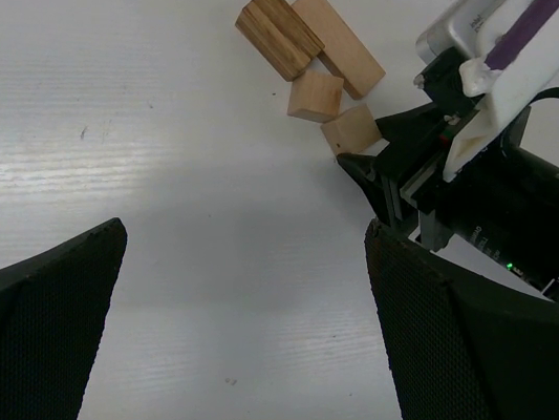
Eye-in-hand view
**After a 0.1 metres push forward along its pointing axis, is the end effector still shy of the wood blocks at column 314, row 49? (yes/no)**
yes

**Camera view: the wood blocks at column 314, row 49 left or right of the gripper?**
right

